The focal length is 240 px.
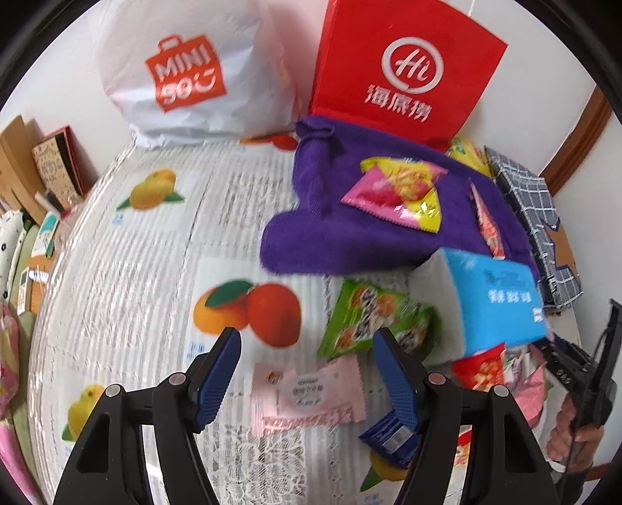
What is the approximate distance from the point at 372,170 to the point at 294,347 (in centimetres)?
18.8

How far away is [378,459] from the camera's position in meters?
0.128

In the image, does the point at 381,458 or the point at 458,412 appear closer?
the point at 458,412

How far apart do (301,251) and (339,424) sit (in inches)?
5.22

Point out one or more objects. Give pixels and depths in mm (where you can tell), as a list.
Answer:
- purple towel (331, 233): 177 mm
- white MINISO bag (187, 74)
- green snack packet (373, 323): 148 mm
- pale pink snack packet (307, 392): 132 mm
- yellow-pink snack bag (400, 194): 213 mm
- blue packet (389, 435): 130 mm

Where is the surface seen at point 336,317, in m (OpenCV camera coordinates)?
(0.022, 0.035, 0.174)

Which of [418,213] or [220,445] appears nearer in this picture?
[220,445]

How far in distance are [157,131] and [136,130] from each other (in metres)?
0.041

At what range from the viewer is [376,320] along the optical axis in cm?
14.9

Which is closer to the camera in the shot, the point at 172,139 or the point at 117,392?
the point at 117,392

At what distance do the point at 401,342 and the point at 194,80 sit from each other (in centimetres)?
31.9

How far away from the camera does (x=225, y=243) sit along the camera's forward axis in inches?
7.80

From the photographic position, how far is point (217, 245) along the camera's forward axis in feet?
0.642

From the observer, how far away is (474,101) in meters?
0.211

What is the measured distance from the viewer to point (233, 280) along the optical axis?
18.4 cm

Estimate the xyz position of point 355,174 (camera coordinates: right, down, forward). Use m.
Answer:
(0.060, -0.117, 0.274)

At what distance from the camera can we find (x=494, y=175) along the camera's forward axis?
0.326 m

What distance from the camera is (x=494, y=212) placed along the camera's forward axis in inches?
11.59
